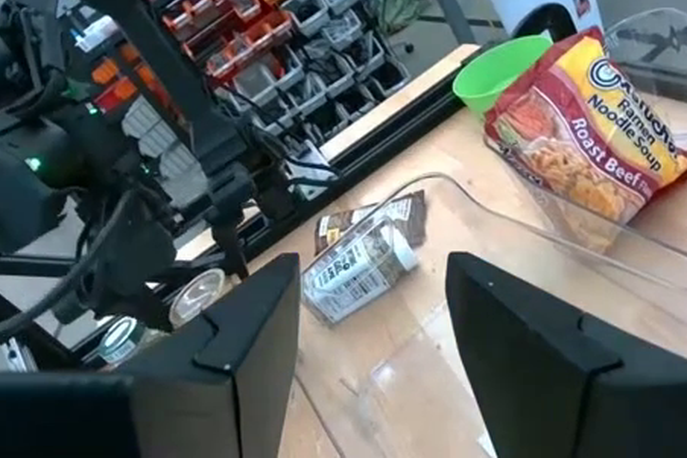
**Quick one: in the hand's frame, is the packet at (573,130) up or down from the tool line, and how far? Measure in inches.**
down by 1

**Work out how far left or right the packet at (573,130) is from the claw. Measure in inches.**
right by 6

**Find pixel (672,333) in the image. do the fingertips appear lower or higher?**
higher

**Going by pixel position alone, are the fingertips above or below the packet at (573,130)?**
below

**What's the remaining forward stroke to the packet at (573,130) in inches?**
9

